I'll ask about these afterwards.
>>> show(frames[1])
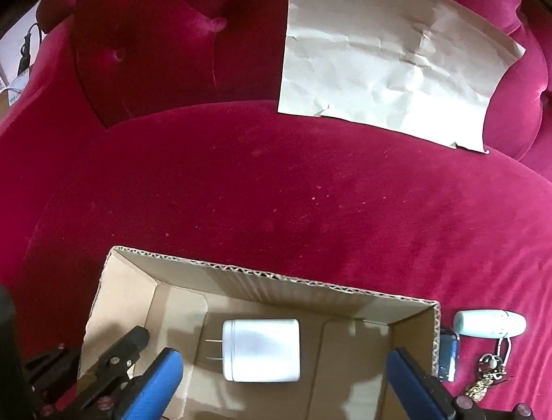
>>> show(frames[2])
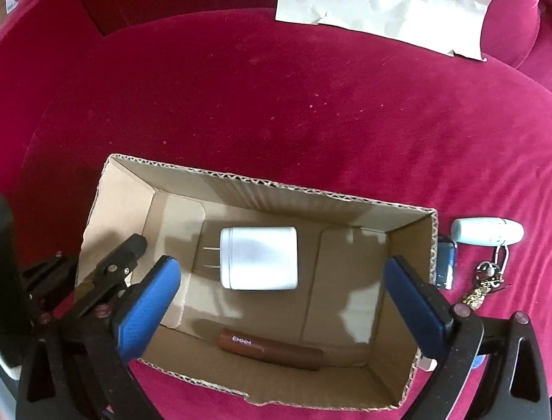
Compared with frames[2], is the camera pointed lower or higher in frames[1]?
higher
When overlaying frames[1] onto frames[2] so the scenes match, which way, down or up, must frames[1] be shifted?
up
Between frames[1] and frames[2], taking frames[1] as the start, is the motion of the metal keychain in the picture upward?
yes
